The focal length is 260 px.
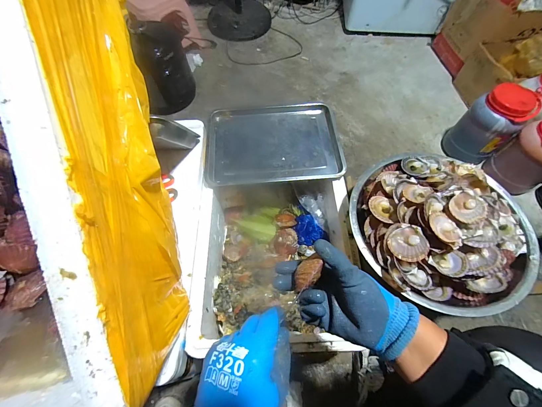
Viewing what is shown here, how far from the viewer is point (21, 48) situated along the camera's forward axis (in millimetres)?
231

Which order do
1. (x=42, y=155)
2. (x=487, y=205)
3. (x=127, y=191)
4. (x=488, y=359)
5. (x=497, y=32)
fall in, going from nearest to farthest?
(x=42, y=155)
(x=488, y=359)
(x=127, y=191)
(x=487, y=205)
(x=497, y=32)

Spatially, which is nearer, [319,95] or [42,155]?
[42,155]

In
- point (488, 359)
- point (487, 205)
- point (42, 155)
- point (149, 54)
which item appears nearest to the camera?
point (42, 155)

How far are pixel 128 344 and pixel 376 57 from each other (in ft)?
5.401

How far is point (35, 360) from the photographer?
1.277ft

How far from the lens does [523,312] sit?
2.645 feet

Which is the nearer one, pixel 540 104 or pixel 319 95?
pixel 540 104

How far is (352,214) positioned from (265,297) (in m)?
0.301

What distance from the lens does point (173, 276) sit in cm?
48.2

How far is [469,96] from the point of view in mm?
1177

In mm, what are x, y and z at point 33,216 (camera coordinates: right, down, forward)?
(-223, 12, 246)

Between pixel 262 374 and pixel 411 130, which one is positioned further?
pixel 411 130

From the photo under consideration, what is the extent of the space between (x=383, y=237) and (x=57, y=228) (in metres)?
0.518

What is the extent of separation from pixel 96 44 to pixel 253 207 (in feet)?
2.062

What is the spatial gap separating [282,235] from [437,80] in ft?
4.138

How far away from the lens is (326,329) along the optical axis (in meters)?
0.342

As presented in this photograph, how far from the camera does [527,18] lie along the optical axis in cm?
105.9

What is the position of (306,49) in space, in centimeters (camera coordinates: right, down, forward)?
(20.0, -86.7, 147.8)

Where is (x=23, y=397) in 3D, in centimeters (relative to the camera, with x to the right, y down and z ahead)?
(-34.0, 26.6, 35.8)

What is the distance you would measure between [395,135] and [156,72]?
1.029m

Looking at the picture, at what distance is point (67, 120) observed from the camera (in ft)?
0.868

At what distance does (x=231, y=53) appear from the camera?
145.8 centimetres
